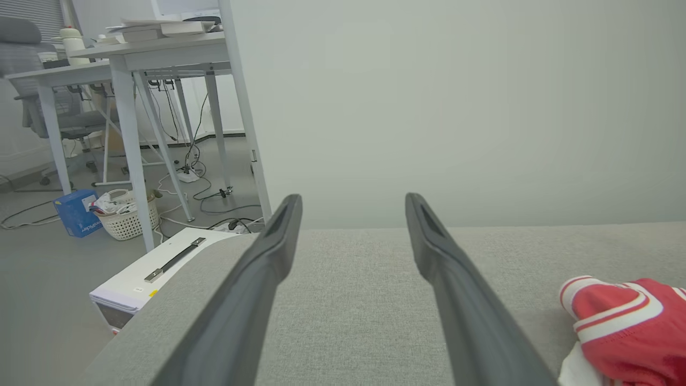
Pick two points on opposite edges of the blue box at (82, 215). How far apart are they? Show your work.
Physical size ≈ 21.7 cm
Edges: (72, 192), (90, 232)
Size in pixels = √((90 - 72)² + (232 - 192)²) = 44 px
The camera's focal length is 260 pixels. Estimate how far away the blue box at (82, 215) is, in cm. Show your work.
Depth = focal length × physical size / size in pixels = 260 × 21.7 / 44 = 128.2 cm
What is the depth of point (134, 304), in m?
0.611
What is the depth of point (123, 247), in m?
1.160
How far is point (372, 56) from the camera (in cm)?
56.4
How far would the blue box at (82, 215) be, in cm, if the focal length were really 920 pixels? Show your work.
Depth = focal length × physical size / size in pixels = 920 × 21.7 / 44 = 453.7 cm
